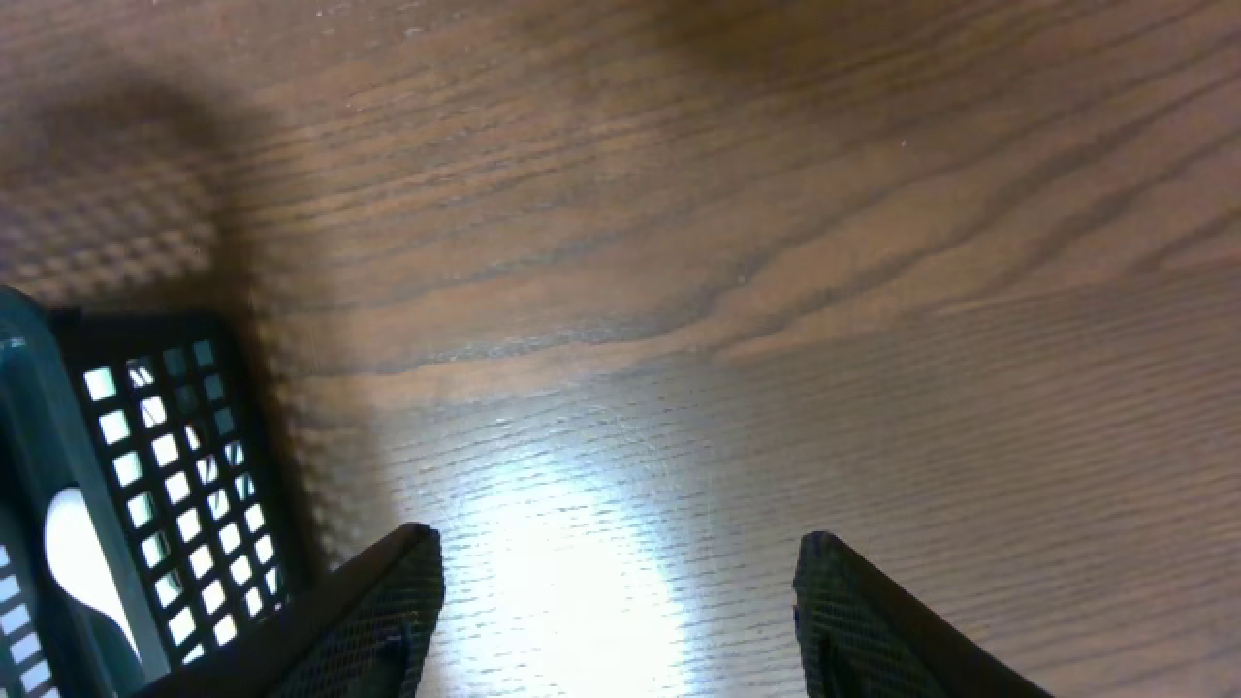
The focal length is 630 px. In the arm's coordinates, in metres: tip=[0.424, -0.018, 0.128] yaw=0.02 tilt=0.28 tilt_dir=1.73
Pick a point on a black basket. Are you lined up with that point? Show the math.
Black basket: pixel (136, 408)
Going straight down, the gripper lands at: (631, 386)
Error right in the picture ≈ -0.139 m
Error up in the picture ≈ 0.005 m, ignoring height (the point only appears below the landing spot because of the viewpoint)
Picture right, in the arm's axes = (cos(yaw), sin(yaw)) = (cos(0.02), sin(0.02)) = (1.000, 0.020)
Picture up, in the arm's axes = (-sin(yaw), cos(yaw)) = (-0.020, 1.000)
Move = error right × picture right + error up × picture up = -0.139 × (1.000, 0.020) + 0.005 × (-0.020, 1.000) = (-0.139, 0.002) m
Goal = tip + move = (0.424, -0.018) + (-0.139, 0.002) = (0.285, -0.016) m
Length of the move = √((-0.139)² + 0.002²) = 0.139 m
Lined up (within 0.02 m)? 0.139 ≥ 0.02, so no
